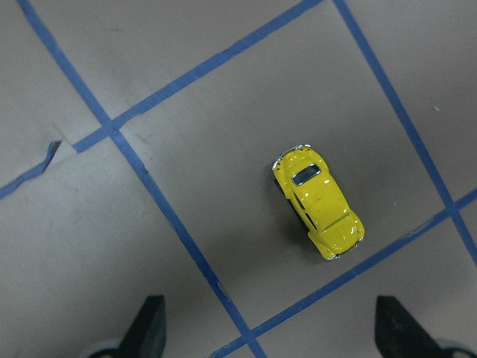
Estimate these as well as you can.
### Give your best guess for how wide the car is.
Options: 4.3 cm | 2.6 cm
4.3 cm

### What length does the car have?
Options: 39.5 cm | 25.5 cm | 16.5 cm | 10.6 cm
10.6 cm

